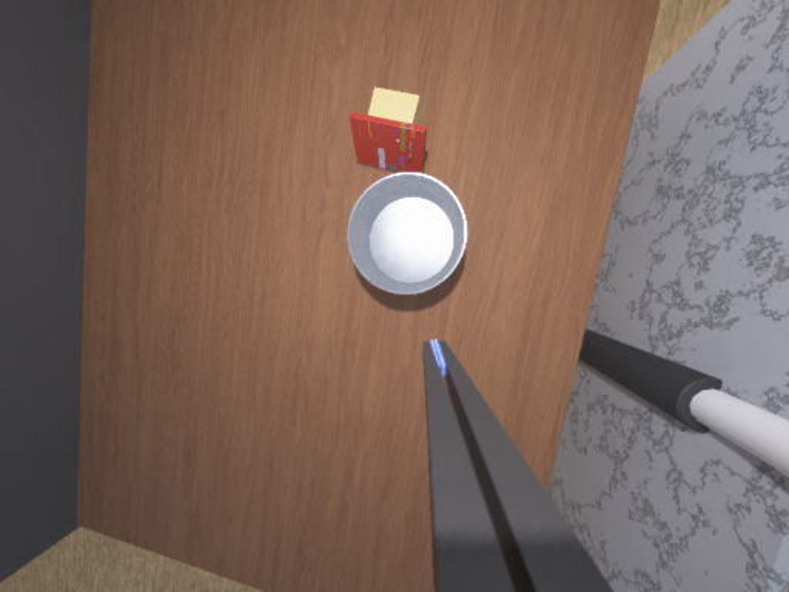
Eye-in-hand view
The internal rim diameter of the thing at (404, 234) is 17.7 centimetres.
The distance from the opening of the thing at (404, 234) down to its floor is 8.1 centimetres.
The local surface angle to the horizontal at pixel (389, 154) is 62°.
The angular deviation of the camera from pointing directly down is 10°.
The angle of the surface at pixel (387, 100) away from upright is 90°.
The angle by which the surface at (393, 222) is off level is 0°.
